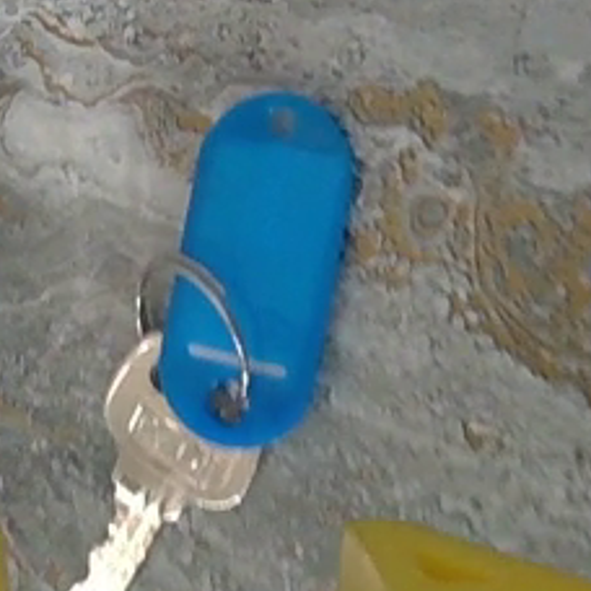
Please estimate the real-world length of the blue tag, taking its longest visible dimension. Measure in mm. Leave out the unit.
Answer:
49
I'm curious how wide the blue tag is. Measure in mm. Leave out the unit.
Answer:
21
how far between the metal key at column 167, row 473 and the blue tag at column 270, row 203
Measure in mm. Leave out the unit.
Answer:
45
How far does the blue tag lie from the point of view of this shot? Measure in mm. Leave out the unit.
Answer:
135
